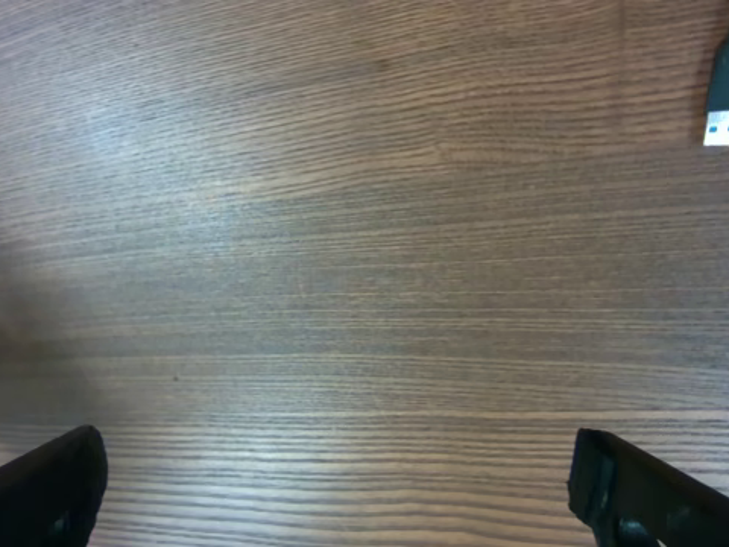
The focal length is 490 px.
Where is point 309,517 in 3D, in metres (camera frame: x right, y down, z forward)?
(-0.033, 0.144, 0.288)

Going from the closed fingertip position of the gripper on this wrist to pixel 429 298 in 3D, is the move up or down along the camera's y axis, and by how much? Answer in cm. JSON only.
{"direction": "up", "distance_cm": 2.2}

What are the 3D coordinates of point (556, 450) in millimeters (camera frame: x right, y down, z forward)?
(94, 86, 243)

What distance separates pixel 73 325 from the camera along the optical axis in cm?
30.0

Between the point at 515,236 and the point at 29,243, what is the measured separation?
0.932 ft

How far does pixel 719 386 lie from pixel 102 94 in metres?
0.335

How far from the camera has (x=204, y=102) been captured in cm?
24.8

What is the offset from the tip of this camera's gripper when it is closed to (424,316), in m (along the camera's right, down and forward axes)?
(0.033, -0.013, 0.150)

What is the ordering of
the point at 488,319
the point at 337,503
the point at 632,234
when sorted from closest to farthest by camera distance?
the point at 632,234 → the point at 488,319 → the point at 337,503

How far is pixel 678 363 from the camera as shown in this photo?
22.1 centimetres

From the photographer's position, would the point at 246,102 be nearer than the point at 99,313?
Yes

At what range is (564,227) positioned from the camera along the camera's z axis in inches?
8.69

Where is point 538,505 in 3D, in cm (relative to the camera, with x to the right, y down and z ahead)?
(8.8, 11.7, 25.2)

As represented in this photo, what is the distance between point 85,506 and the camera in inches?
3.35

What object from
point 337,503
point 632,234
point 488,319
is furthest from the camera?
point 337,503

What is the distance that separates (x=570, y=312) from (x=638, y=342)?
0.032m

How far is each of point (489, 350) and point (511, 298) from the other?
2.8 cm

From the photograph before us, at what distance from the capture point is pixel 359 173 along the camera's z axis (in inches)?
9.35

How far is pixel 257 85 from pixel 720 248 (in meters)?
0.219

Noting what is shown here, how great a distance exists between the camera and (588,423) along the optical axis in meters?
0.237

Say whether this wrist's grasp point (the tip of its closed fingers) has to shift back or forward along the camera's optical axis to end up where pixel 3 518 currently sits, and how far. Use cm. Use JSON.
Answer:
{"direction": "back", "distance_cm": 3.0}

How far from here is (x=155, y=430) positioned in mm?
302

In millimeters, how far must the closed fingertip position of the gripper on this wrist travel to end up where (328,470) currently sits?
199

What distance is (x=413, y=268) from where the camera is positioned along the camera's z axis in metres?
0.241

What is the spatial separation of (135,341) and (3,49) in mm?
183

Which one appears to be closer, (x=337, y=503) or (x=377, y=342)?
(x=377, y=342)
